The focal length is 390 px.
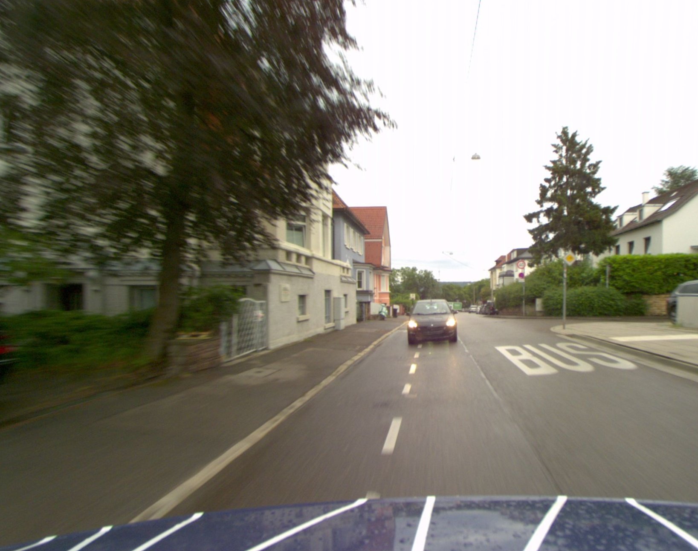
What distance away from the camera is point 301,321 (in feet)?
42.3

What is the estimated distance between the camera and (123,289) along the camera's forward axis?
38.5 ft

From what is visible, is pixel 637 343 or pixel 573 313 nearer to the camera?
pixel 637 343

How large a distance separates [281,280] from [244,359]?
2.74 metres

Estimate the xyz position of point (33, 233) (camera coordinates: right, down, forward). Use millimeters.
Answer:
(-4043, -517, 6255)

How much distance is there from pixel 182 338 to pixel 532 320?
64.2 feet

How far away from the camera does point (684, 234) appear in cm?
2317

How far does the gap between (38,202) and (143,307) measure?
6.08 metres

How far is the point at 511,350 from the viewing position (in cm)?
1043

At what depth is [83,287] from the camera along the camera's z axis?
11909 millimetres

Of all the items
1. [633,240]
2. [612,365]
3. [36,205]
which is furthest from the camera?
[633,240]

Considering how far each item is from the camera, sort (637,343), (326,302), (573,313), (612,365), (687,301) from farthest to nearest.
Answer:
(573,313)
(326,302)
(687,301)
(637,343)
(612,365)

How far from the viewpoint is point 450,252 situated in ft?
158

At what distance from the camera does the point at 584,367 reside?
7.53 metres

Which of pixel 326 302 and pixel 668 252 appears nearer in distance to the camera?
pixel 326 302

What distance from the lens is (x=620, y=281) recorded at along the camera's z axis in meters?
20.2

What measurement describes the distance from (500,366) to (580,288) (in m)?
18.9

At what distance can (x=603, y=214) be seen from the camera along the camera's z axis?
2568cm

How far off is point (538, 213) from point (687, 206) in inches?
402

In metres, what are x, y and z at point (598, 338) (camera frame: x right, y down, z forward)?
(7.87, 1.98, 10.82)

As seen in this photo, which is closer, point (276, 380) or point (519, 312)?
point (276, 380)

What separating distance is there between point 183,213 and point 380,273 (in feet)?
126

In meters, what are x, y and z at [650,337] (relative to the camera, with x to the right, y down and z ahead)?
(9.40, 1.90, 10.33)
